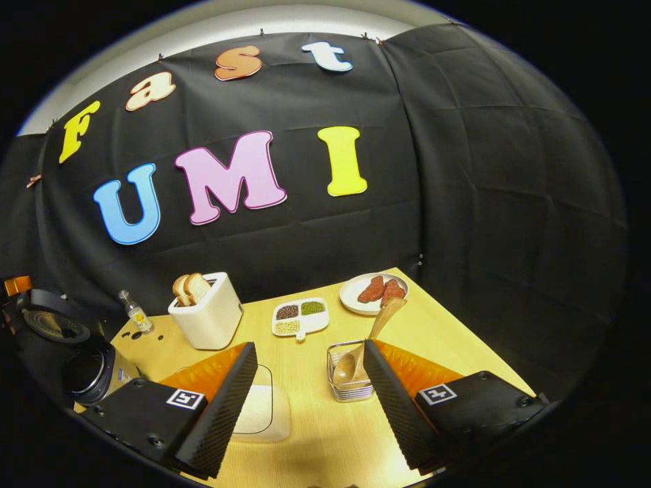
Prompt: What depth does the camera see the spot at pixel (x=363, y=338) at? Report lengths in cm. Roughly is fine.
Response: about 46 cm

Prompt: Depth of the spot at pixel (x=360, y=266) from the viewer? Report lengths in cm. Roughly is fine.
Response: about 93 cm

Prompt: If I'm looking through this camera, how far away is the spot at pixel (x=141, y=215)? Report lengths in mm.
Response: about 582 mm

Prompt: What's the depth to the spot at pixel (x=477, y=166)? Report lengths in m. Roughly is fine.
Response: about 0.67 m

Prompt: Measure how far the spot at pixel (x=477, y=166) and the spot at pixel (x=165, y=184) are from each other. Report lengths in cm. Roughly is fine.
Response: about 119 cm

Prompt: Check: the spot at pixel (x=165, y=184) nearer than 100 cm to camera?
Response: yes

